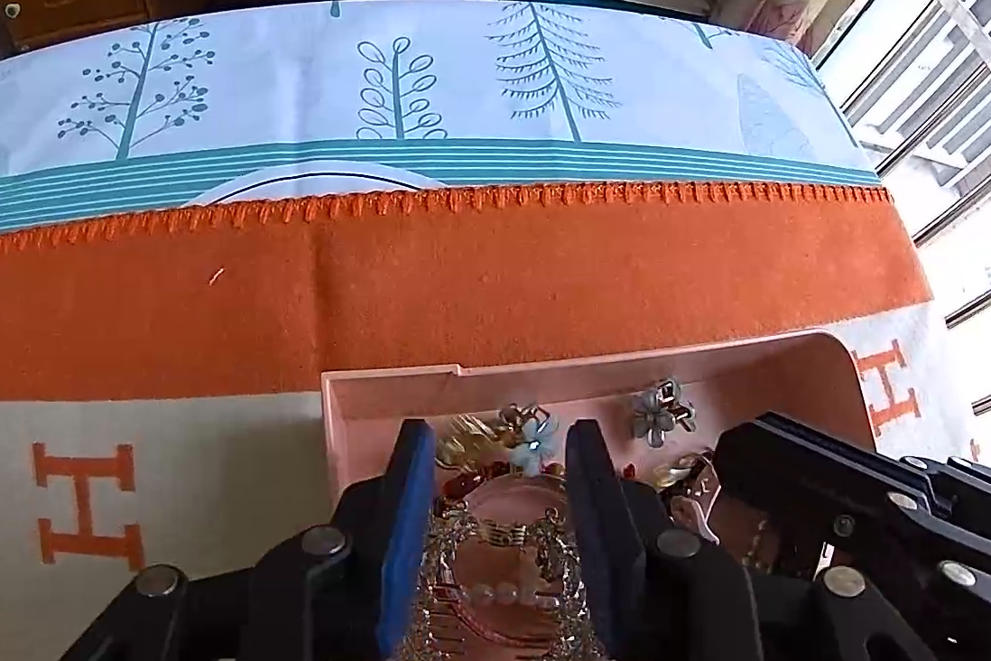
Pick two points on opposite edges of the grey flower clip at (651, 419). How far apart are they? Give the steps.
Physical span: about 2.2 cm
Edges: (632, 429), (687, 401)
Span in pixels = sqrt((687 - 632)^2 + (429 - 401)^2) = 62 px
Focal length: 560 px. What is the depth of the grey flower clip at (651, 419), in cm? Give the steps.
Depth = focal length * physical span / span in pixels = 560 * 2.2 / 62 = 19.9 cm
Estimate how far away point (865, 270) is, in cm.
25.2
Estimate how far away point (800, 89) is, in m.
0.314
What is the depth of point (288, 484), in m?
0.164
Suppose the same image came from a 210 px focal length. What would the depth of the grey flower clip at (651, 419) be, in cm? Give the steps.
Depth = focal length * physical span / span in pixels = 210 * 2.2 / 62 = 7.5 cm
